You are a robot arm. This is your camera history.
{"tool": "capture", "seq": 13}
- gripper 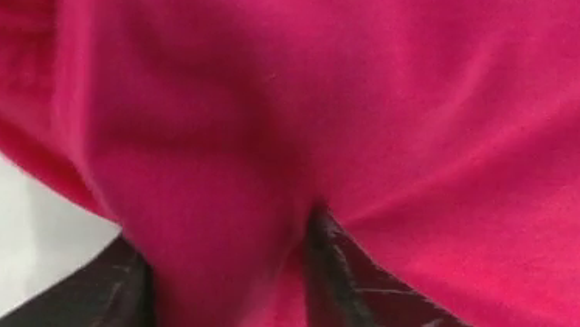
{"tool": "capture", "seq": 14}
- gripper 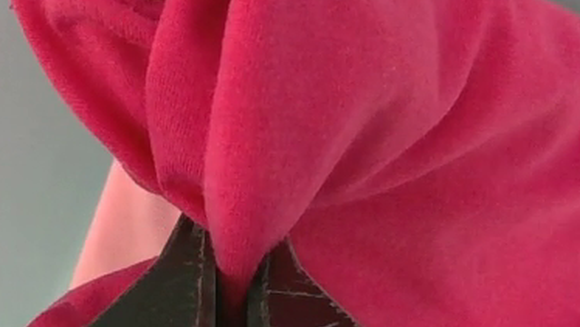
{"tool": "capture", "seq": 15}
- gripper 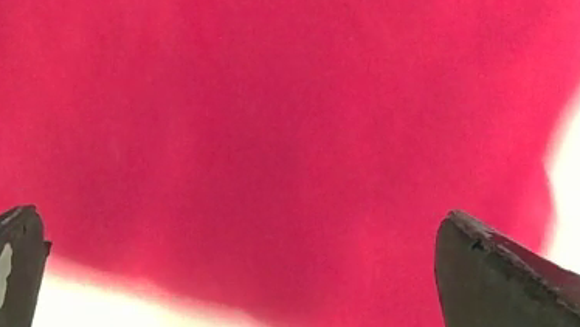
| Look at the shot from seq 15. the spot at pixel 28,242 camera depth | 5.4 inches. |
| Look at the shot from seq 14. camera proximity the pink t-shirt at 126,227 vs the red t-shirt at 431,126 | The red t-shirt. |
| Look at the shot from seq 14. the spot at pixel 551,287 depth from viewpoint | 7.6 inches. |
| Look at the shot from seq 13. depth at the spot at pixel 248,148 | 5.2 inches. |
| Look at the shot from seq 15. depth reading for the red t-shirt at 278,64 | 10.0 inches. |
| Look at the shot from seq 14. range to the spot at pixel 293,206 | 4.4 inches. |
